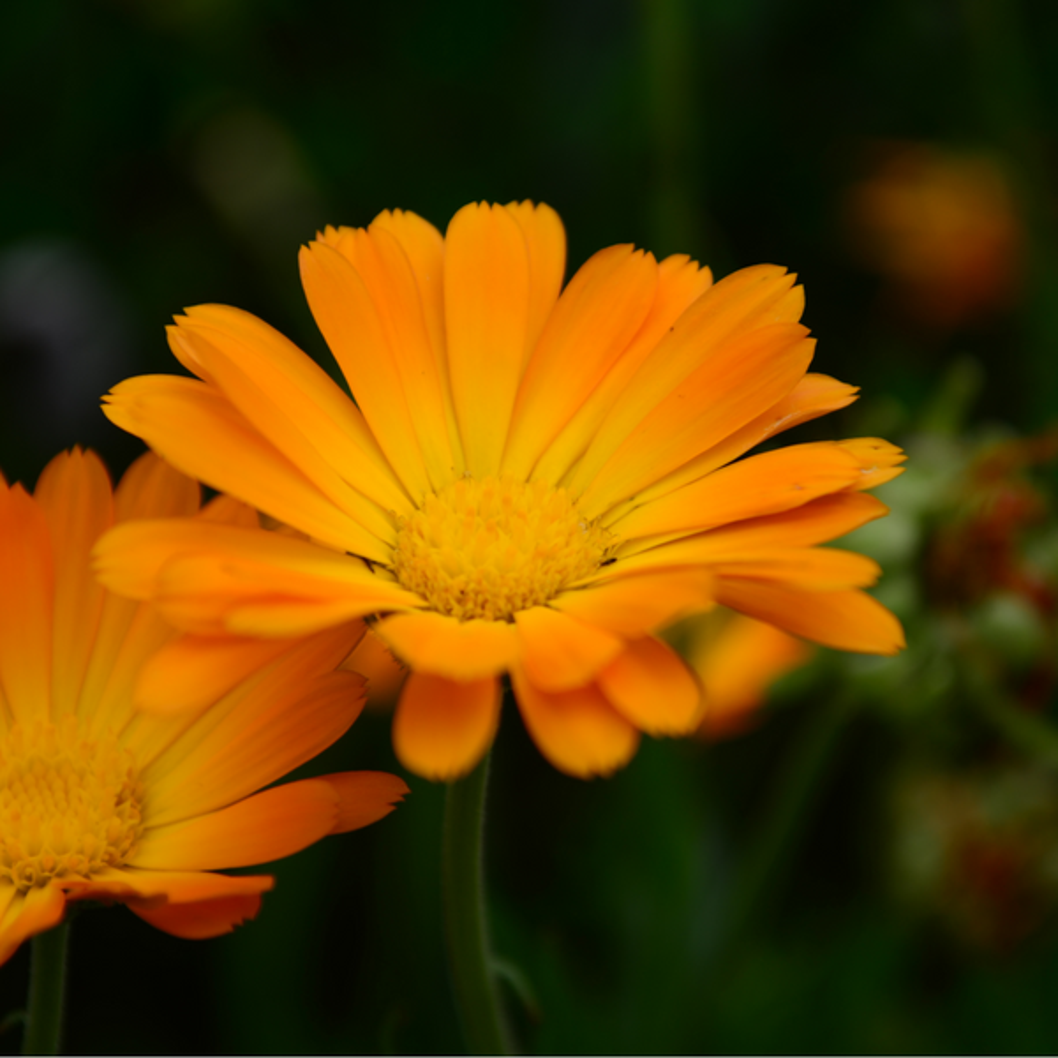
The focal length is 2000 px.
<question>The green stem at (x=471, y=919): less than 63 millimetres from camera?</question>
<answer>No</answer>
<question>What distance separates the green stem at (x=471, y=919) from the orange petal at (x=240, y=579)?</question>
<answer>29 millimetres or so.</answer>
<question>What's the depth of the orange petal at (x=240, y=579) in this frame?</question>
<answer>Maybe 133 millimetres.</answer>
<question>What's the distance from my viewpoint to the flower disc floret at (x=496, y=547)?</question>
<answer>159 millimetres.</answer>
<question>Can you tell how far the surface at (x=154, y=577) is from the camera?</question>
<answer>Estimated at 133 millimetres.</answer>
